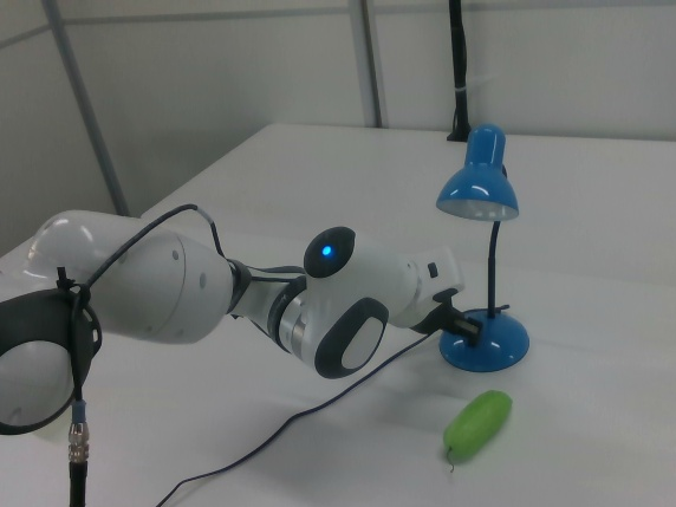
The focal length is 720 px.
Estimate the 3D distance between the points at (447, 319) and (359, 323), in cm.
17.9
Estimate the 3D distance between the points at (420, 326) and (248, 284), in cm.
23.7
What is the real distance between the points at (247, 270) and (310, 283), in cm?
8.5
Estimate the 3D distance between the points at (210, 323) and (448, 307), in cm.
37.2
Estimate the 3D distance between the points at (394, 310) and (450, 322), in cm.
11.7
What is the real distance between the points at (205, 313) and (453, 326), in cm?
40.5
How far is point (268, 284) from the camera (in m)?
0.889
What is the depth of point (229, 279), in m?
0.705
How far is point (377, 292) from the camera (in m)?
0.846
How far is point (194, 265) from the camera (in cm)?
66.4
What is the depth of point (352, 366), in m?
0.853
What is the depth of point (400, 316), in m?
0.902
